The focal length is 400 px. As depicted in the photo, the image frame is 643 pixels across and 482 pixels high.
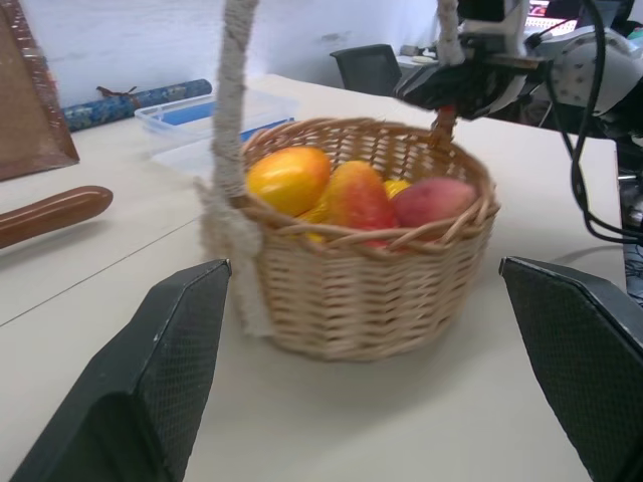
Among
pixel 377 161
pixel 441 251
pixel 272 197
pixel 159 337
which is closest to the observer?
pixel 159 337

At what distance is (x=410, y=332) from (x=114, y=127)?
23.02 inches

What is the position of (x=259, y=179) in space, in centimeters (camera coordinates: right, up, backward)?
(-4.4, 4.6, -28.7)

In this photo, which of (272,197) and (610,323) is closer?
(610,323)

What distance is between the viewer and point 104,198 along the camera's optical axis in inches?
14.81

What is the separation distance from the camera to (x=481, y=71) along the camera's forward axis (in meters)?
0.273

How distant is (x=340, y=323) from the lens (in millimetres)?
226

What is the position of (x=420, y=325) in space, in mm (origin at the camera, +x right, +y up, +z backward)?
(61, -51, -244)

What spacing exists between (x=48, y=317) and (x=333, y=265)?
221 mm

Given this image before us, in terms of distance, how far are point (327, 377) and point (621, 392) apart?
192 millimetres

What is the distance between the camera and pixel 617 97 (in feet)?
0.992

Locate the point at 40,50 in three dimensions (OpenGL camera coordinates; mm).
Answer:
(-353, 243, -493)

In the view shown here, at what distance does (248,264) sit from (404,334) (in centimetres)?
10.5

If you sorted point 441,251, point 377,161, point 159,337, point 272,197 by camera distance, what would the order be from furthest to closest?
point 377,161, point 272,197, point 441,251, point 159,337

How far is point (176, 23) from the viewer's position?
2.437ft

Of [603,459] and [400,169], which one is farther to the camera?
[400,169]

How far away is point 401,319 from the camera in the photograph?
0.761 feet

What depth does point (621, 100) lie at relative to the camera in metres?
0.303

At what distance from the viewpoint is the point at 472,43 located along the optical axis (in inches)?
10.65

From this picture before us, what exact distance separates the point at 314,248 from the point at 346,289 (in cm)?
3.2

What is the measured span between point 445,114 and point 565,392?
10.08 inches

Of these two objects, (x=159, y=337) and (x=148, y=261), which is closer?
(x=159, y=337)

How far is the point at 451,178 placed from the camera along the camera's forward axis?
0.303 m
